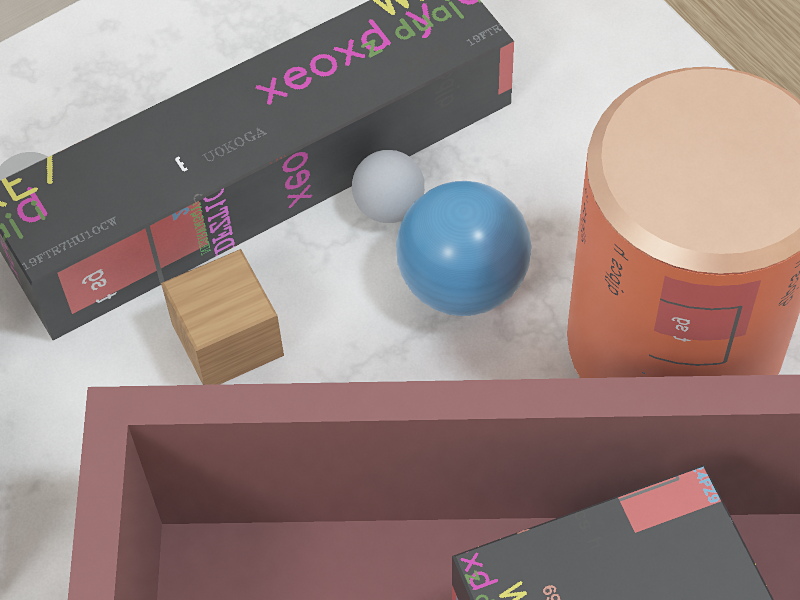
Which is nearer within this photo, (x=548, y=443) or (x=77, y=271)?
(x=548, y=443)

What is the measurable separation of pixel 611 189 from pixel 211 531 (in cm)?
17.5

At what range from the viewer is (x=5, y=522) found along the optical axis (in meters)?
0.58

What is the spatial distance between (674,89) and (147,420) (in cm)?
18.5

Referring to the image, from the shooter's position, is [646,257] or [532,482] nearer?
[646,257]

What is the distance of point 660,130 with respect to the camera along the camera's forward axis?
525 millimetres

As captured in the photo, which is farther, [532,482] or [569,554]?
[532,482]

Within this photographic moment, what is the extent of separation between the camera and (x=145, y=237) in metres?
0.60

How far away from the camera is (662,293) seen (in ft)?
1.71

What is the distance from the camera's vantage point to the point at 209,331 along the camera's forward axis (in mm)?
586

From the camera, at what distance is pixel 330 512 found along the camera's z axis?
573mm

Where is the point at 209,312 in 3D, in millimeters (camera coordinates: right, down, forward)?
(-63, 4, 590)

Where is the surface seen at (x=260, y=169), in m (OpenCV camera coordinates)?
(-0.048, -0.045, 0.609)

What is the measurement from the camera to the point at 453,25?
638mm

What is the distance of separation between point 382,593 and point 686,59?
0.24m

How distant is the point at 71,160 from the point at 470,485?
0.18m

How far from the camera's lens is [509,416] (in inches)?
20.36
